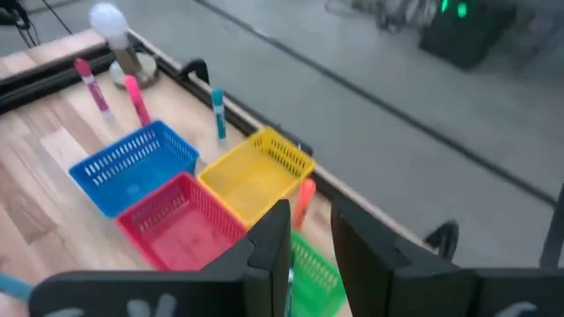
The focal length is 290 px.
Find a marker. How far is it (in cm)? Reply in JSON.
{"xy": [81, 64], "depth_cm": 45.5}
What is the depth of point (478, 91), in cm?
220.9
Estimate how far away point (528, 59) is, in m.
2.56
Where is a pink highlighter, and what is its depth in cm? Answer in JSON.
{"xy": [129, 82], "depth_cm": 44.5}
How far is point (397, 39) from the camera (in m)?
2.58
